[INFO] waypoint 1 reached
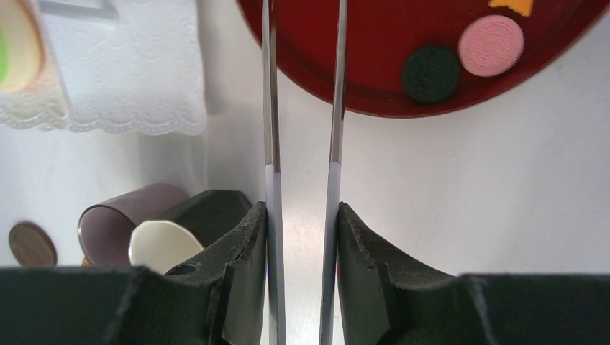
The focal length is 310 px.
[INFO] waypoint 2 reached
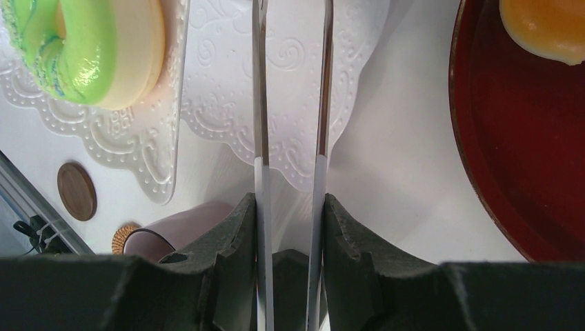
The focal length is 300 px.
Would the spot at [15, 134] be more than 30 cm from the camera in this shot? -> yes
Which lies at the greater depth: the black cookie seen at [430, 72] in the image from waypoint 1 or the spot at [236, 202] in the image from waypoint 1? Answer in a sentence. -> Between the black cookie seen at [430, 72] in the image from waypoint 1 and the spot at [236, 202] in the image from waypoint 1, the more distant from the lens is the spot at [236, 202] in the image from waypoint 1.
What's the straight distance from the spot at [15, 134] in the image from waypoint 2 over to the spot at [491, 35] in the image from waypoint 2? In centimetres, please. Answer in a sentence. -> Measured point to point, the spot at [15, 134] in the image from waypoint 2 and the spot at [491, 35] in the image from waypoint 2 are 67.4 cm apart.
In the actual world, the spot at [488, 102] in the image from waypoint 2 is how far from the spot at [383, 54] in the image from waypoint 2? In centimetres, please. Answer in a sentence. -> As the crow flies, the spot at [488, 102] in the image from waypoint 2 to the spot at [383, 54] in the image from waypoint 2 is 7.2 cm.
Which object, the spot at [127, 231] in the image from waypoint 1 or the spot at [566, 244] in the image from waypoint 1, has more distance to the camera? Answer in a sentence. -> Of the pair the spot at [127, 231] in the image from waypoint 1 and the spot at [566, 244] in the image from waypoint 1, the one farther out is the spot at [127, 231] in the image from waypoint 1.
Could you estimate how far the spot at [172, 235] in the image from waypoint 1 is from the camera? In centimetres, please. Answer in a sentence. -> Measured from the camera, the spot at [172, 235] in the image from waypoint 1 is 24.8 cm away.
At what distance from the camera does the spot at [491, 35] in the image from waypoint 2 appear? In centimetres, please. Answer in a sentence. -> The spot at [491, 35] in the image from waypoint 2 is at a depth of 17.1 cm.
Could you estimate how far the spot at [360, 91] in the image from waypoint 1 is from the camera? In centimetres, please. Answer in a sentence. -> In camera coordinates, the spot at [360, 91] in the image from waypoint 1 has a depth of 28.2 cm.
